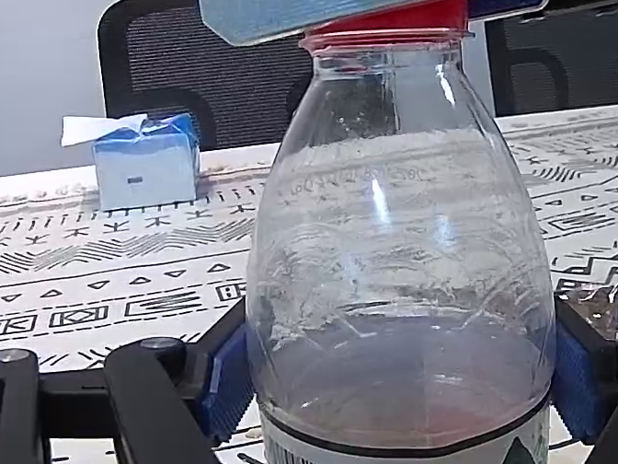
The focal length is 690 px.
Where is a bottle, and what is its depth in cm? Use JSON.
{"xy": [402, 257], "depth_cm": 10.1}
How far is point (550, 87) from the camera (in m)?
1.21
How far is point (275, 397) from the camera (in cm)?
10.7
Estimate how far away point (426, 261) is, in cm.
10.2
